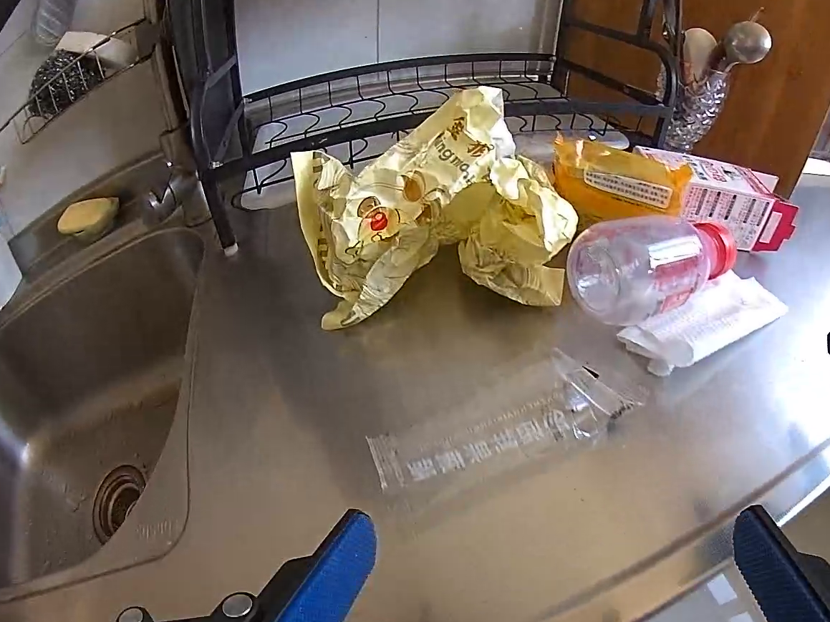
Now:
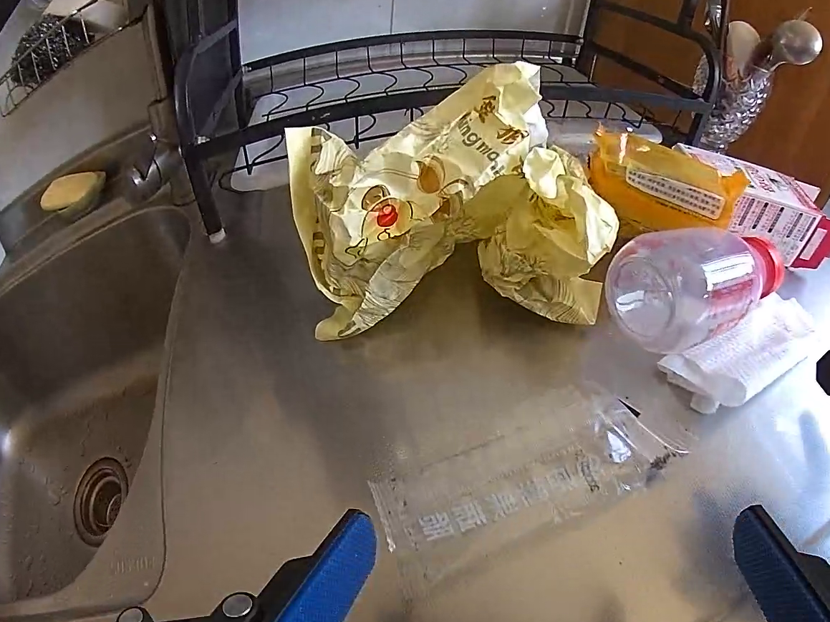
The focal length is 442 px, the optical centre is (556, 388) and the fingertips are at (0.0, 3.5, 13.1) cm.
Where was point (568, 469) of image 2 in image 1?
[535, 421]
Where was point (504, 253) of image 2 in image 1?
[478, 248]
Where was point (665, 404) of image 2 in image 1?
[629, 372]
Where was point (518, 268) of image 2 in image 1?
[490, 259]
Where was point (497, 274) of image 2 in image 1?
[473, 266]
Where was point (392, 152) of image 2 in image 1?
[381, 168]
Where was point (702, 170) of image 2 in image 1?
[652, 167]
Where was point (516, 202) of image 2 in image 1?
[488, 205]
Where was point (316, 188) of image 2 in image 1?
[319, 201]
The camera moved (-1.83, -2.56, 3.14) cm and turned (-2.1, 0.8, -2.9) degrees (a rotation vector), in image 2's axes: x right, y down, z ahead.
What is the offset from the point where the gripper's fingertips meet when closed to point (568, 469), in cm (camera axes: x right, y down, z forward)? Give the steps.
In image 1: (535, 421)
Lens distortion: small
Corrected for the turn = (535, 421) rotated by (2.1, -0.8, 2.9) degrees = (528, 404)
Parallax in y = 404 − 469 = -65 px
Pixels from centre = 404 − 388 = 16 px
Depth = (focal length × move down − pixels from centre × move ahead) ÷ parallax = (442 × (-2.56) − 16 × 3.14) ÷ (-65) = (-1131.52 − 50.24) ÷ (-65) = -1181.76 ÷ (-65) = 18.2 cm
Right of the camera = (x − centre x) × depth ÷ focal length = (568 − 556) × 18.2 ÷ 442 = 0.5 cm
Down from the camera = (y − centre y) × depth ÷ focal length = (469 − 388) × 18.2 ÷ 442 = 3.3 cm
Offset = (right, down, depth) − fingertips = (0.5, 3.3, 18.2) − (0.0, 3.5, 13.1) = (0.5, -0.2, 5.1) cm
Would closing now pinch that exact spot? no
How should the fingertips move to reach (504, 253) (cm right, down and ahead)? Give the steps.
In image 1: (478, 248)
Lens distortion: too large to triangulate
Depth by eye ≈ 20.3 cm
Right of the camera ≈ -2.5 cm
Down from the camera ≈ -6.4 cm
Offset = (right, down, depth) − fingertips = (-2.5, -6.4, 20.3) − (0.0, 3.5, 13.1) = (-2.5, -9.9, 7.2) cm
Would closing now pinch that exact spot? no
